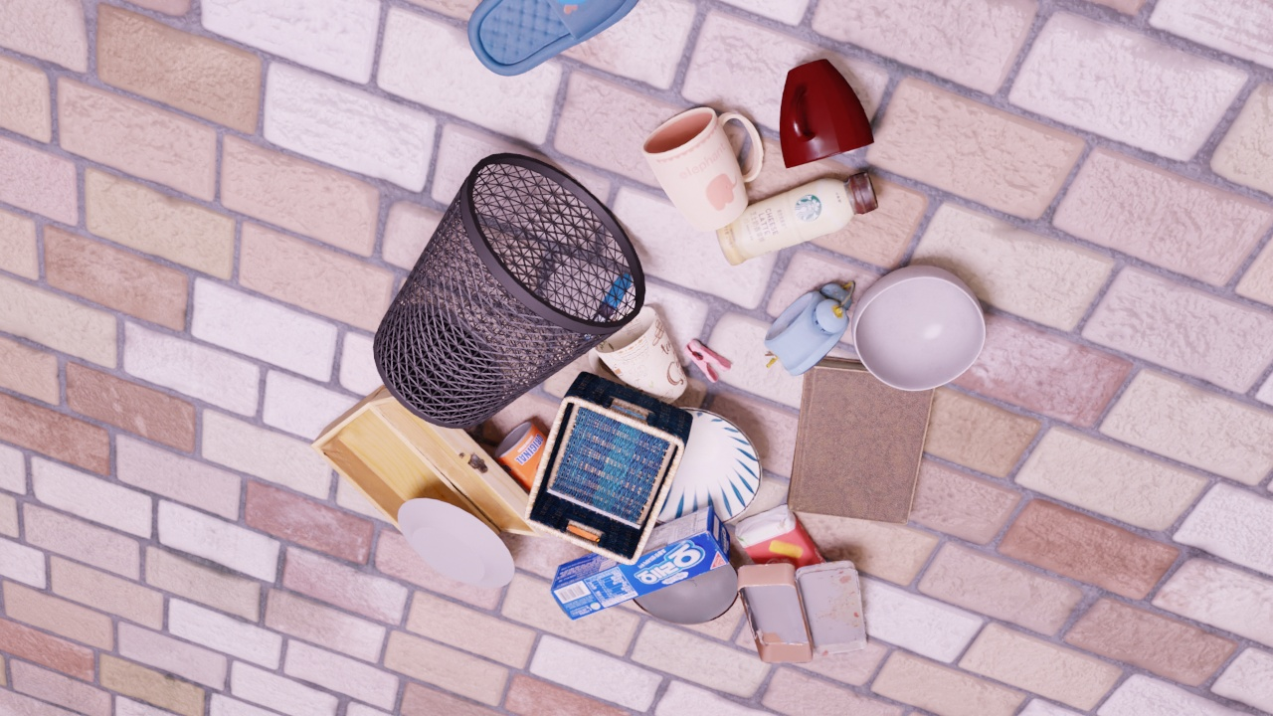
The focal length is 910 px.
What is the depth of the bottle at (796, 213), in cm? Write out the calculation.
Edge pixels: (718, 241), (873, 189)
Physical size ≈ 16.9 cm
Size in the image = √((873 - 718)² + (241 - 189)²) = 163 px
Depth = focal length · physical size / size in the image = 910 · 16.9 / 163 = 94.3 cm
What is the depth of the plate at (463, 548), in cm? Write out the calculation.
Edge pixels: (397, 514), (514, 573)
Physical size ≈ 17.1 cm
Size in the image = √((514 - 397)² + (573 - 514)²) = 131 px
Depth = focal length · physical size / size in the image = 910 · 17.1 / 131 = 118.8 cm
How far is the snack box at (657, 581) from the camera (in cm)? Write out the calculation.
Edge pixels: (557, 604), (729, 536)
Physical size ≈ 22.5 cm
Size in the image = √((729 - 557)² + (604 - 536)²) = 185 px
Depth = focal length · physical size / size in the image = 910 · 22.5 / 185 = 110.7 cm
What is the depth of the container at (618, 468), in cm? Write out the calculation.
Edge pixels: (636, 388), (573, 543)
Physical size ≈ 19.0 cm
Size in the image = √((636 - 573)² + (543 - 388)²) = 167 px
Depth = focal length · physical size / size in the image = 910 · 19.0 / 167 = 103.5 cm
